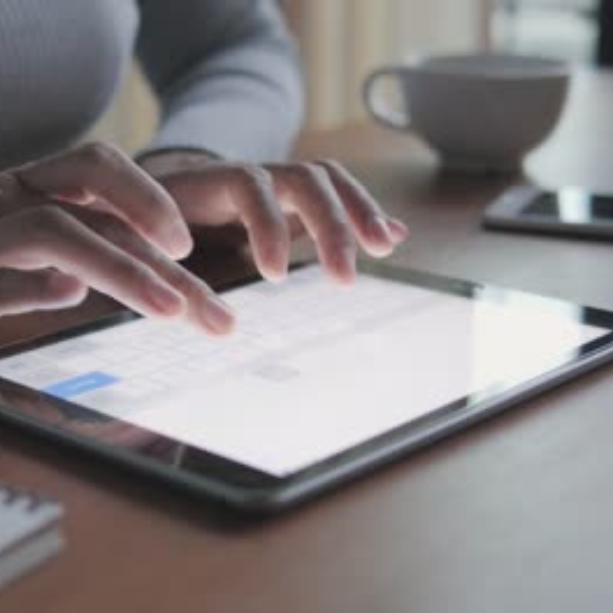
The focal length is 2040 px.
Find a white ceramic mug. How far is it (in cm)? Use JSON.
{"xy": [474, 105], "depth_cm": 128.1}
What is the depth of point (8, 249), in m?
0.93
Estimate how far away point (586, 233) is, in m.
1.13
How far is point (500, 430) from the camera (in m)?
0.84
